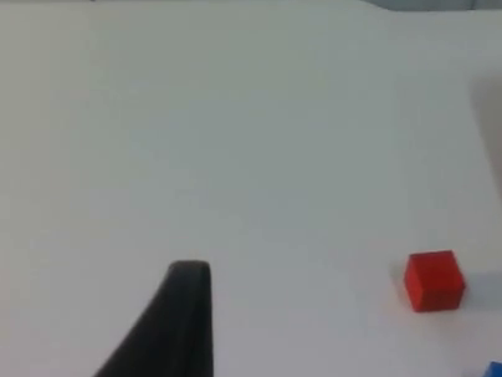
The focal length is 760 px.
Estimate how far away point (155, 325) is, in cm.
12.5
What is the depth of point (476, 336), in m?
0.498
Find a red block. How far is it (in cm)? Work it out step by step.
Location: (434, 279)
Edges: (432, 253), (437, 310)
Apparent size = √((437 - 432)² + (310 - 253)²) = 57 px
Physical size ≈ 3.7 cm
Depth = focal length × physical size / apparent size = 760 × 3.7 / 57 = 49.3 cm
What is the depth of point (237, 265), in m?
0.535
